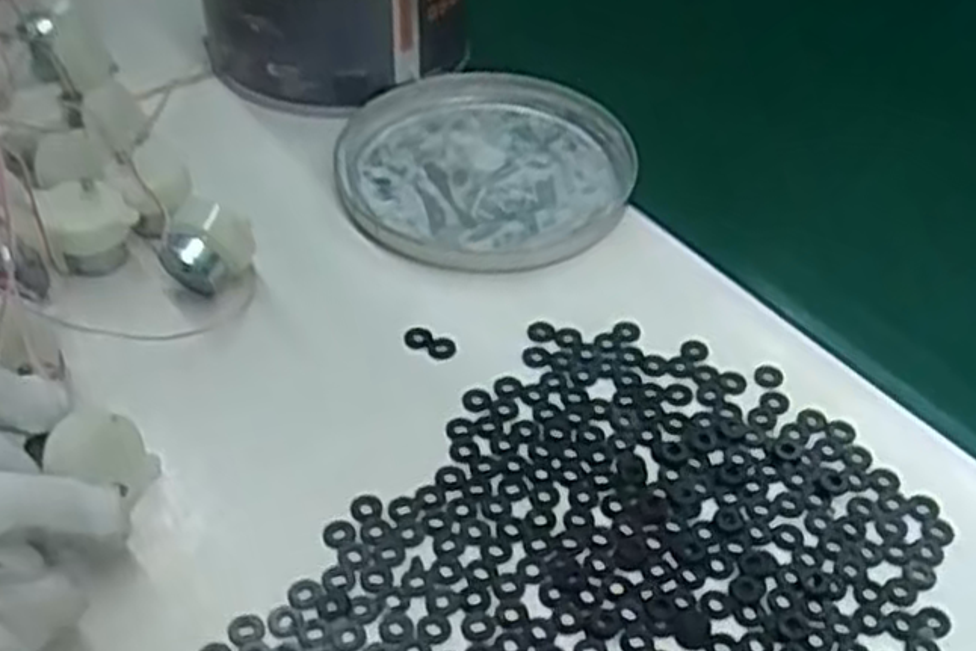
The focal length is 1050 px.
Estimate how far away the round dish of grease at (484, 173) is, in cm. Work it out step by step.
Opposite edges: (333, 173), (637, 173)
Actual size ≈ 13.8 cm
Size in the image = 637 - 333 = 304 px
Distance from the camera = focal length × actual size / size in the image = 1050 × 13.8 / 304 = 47.7 cm
